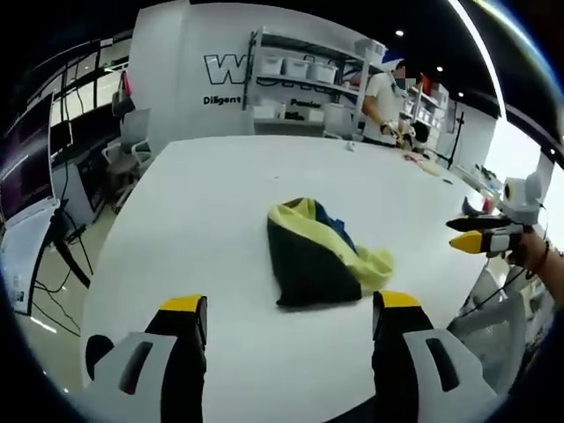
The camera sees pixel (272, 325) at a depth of 223 millimeters.
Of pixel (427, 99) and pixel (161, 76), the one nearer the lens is pixel (161, 76).
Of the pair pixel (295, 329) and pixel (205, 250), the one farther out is pixel (205, 250).
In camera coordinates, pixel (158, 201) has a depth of 420 millimeters.
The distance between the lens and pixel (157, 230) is 335 millimeters.
